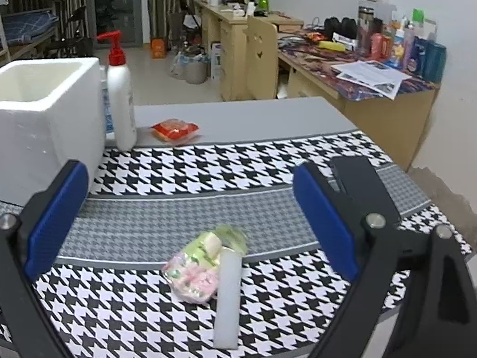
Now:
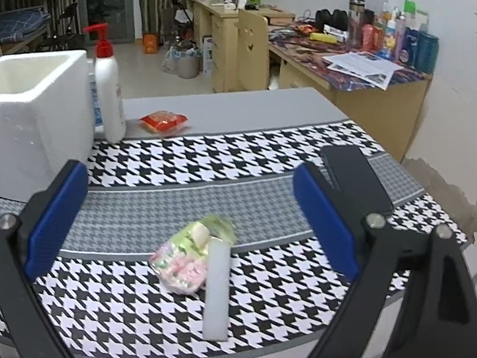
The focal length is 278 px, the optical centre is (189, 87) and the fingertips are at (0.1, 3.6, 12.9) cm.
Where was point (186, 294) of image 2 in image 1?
[198, 303]
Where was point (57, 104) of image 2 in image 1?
[70, 112]
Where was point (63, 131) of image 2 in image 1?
[74, 139]
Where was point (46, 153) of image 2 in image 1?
[58, 161]
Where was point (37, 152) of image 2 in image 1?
[49, 160]
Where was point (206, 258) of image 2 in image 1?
[218, 268]
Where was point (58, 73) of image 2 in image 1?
[71, 82]
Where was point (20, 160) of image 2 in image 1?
[31, 167]
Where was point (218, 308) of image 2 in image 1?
[229, 317]
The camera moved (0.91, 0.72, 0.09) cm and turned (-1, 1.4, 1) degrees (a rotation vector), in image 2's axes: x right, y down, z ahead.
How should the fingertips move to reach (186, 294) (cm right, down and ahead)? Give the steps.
In image 1: (198, 303)
Lens distortion: too large to triangulate
Depth by eye: about 20.2 cm
Right of the camera: about -0.3 cm
Down from the camera: about 18.9 cm
Offset = (right, down, depth) - fingertips = (-0.3, 18.9, 20.2) - (0.1, 3.6, 12.9) = (-0.4, 15.3, 7.3) cm
Between the fingers? no
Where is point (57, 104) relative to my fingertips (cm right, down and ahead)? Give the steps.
In image 1: (70, 112)
Lens distortion: too large to triangulate
Depth by eye: about 30.0 cm
Right of the camera: about -15.6 cm
Down from the camera: about 2.0 cm
Offset = (right, down, depth) - fingertips = (-15.6, 2.0, 30.0) - (0.1, 3.6, 12.9) = (-15.7, -1.6, 17.1) cm
Between the fingers? no
